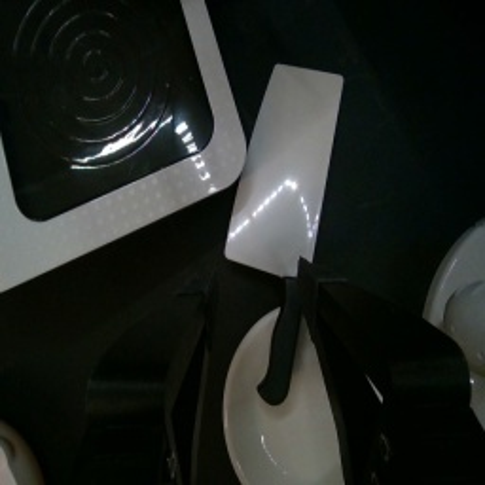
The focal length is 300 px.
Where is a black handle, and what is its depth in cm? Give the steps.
Pixel: (290, 343)
Edges: (274, 337), (296, 342)
Size in pixels = √((296 - 274)² + (342 - 337)²) = 23 px
Physical size ≈ 1.3 cm
Distance = focal length · physical size / size in pixels = 300 · 1.3 / 23 = 17.0 cm
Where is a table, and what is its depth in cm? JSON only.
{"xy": [406, 173], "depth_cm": 17.9}
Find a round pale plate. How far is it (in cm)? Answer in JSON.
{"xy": [285, 427], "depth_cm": 17.2}
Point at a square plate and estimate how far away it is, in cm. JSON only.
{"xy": [135, 199], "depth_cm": 16.6}
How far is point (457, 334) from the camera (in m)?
0.133
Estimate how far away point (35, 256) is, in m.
0.168
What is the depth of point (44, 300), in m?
0.195
